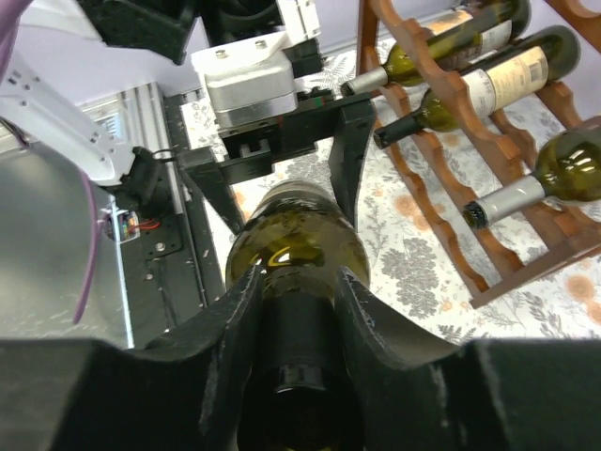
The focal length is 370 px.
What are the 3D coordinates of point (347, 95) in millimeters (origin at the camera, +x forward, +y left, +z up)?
(567, -68, 207)

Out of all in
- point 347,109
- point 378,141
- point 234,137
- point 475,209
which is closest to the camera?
point 347,109

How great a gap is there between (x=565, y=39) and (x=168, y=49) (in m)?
0.516

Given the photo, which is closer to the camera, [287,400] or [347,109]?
[287,400]

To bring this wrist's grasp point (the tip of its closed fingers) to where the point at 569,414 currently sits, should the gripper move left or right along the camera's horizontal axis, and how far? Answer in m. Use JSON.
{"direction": "right", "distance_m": 0.023}

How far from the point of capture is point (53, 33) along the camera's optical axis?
0.656 meters

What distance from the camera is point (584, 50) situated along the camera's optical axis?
61.9 cm

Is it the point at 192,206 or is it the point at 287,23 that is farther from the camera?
the point at 192,206

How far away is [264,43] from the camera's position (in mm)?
177

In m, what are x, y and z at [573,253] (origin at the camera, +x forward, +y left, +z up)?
(0.317, -0.234, -0.021)

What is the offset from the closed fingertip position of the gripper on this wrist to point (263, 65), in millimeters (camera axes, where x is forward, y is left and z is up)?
(25, 18, 97)

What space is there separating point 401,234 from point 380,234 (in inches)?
1.34

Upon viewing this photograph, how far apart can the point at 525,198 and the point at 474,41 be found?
31.5cm

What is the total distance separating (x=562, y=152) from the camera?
1.108 ft

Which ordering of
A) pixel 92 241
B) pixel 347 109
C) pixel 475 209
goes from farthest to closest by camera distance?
1. pixel 92 241
2. pixel 475 209
3. pixel 347 109

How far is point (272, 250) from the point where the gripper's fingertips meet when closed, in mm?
30

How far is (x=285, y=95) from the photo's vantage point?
18.3 cm

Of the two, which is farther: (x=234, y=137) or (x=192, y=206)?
(x=192, y=206)

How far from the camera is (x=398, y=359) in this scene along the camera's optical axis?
1.59 inches

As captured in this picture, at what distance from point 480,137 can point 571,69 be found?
248mm

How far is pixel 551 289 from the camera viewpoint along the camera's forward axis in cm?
55.8

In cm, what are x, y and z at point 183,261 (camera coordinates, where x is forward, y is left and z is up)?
(63.1, 20.7, -5.5)

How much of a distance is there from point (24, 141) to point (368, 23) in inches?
28.78

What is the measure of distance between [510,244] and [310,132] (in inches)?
18.82

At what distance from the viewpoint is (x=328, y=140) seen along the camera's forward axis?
701 millimetres

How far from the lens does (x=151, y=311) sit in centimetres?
60.1

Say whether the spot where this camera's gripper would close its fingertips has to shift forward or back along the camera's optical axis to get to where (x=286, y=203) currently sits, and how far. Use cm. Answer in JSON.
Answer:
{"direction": "forward", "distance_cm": 5.9}
